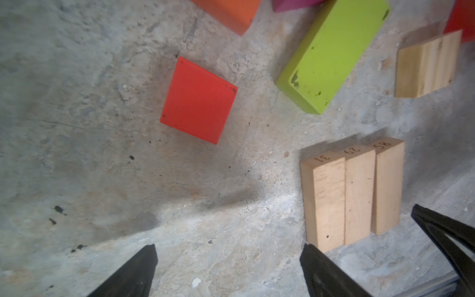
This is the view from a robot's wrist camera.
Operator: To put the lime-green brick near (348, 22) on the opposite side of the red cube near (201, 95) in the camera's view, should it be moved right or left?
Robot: Left.
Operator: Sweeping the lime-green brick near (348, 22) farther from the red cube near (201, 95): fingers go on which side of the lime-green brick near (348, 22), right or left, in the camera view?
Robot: Left.
